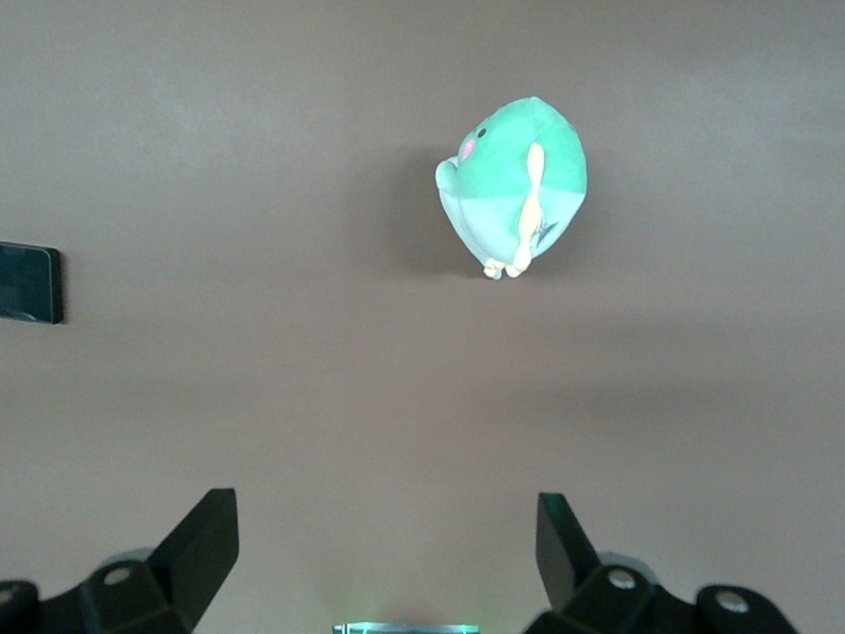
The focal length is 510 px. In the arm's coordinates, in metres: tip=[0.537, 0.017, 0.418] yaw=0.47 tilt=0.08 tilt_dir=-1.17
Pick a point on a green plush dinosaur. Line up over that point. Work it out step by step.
Green plush dinosaur: at (511, 188)
Spot straight below the gripper: (414, 298)
Error right in the image ≈ 0.077 m
Error up in the image ≈ 0.110 m
Image right, in the arm's axes = (cos(yaw), sin(yaw)) = (cos(0.47), sin(0.47)) = (0.892, 0.453)
Image up, in the arm's axes = (-sin(yaw), cos(yaw)) = (-0.453, 0.892)
Move = error right × image right + error up × image up = 0.077 × (0.892, 0.453) + 0.110 × (-0.453, 0.892) = (0.019, 0.133) m
New position = tip + move = (0.537, 0.017) + (0.019, 0.133) = (0.556, 0.150) m
Distance to move = √(0.019² + 0.133²) = 0.134 m
Lined up before the move (within 0.02 m)? 0.134 ≥ 0.02, so no
